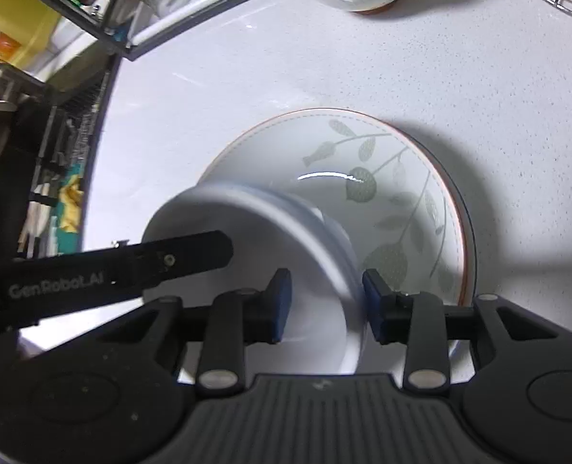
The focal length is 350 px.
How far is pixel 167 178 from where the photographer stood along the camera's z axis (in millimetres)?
336

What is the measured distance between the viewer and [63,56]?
606 millimetres

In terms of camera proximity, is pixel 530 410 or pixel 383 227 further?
pixel 383 227

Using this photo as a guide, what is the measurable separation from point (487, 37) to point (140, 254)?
27.4 cm

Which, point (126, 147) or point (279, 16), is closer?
point (279, 16)

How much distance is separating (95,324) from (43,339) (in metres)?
0.170

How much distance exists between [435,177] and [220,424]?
0.525 feet

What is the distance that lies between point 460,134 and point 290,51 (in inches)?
6.81

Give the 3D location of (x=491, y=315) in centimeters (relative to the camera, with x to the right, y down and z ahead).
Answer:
(4.9, 2.2, 7.5)

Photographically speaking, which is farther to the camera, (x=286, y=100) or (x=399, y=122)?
(x=286, y=100)

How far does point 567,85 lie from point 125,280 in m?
0.289

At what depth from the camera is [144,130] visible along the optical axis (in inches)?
14.67

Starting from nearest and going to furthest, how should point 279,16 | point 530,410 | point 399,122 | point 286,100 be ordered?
point 530,410 → point 399,122 → point 286,100 → point 279,16

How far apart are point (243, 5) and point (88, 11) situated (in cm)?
30.5

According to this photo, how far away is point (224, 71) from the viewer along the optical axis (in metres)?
0.329

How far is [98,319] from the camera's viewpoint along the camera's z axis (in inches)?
14.19

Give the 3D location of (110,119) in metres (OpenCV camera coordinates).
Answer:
(-0.240, -0.143, 0.419)

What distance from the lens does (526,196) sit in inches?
7.33

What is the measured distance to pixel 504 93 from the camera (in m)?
0.200

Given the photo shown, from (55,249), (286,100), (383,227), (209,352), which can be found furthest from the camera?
(55,249)

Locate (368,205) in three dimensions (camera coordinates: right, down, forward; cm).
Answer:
(5.0, -1.6, 21.1)

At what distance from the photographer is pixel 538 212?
0.181m

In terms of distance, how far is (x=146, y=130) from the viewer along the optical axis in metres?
0.370
